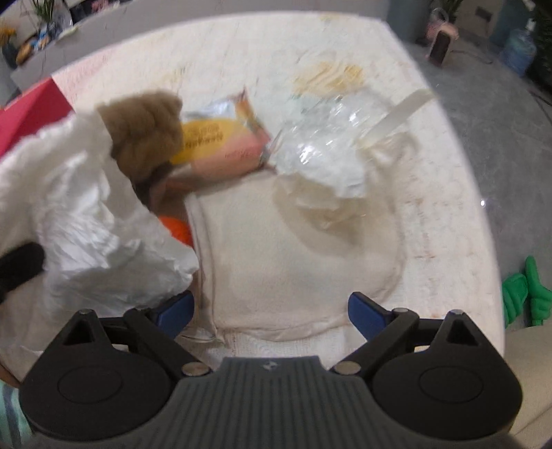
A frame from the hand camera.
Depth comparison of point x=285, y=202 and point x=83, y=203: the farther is point x=285, y=202.
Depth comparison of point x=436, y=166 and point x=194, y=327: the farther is point x=436, y=166.
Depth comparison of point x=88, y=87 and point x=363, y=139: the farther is point x=88, y=87.
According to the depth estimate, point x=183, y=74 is 28 centimeters from the camera.
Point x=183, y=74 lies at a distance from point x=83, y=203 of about 28 centimeters.
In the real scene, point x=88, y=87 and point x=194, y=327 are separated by 44 centimeters, point to point.
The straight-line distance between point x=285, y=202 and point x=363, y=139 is 8 centimeters.
